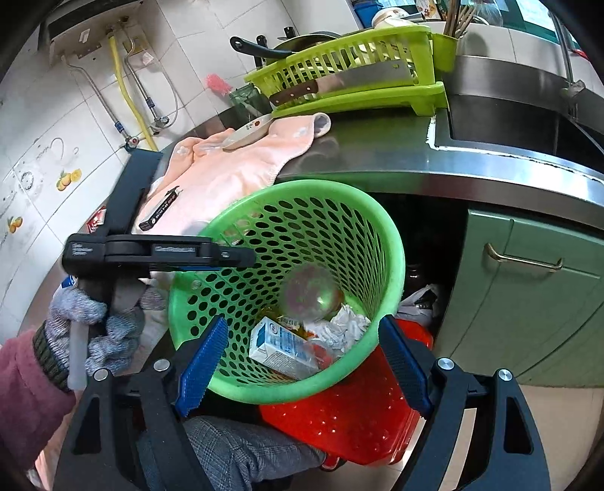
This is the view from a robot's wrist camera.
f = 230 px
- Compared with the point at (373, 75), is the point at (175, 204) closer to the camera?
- No.
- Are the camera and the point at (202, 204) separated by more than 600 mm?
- No.
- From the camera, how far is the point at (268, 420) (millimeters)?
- Roughly 349 mm.
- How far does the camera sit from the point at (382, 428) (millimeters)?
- Roughly 278 mm.
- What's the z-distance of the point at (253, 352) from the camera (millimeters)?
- Roughly 306 mm.
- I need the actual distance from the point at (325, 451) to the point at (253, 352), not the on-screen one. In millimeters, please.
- Roughly 217 mm.
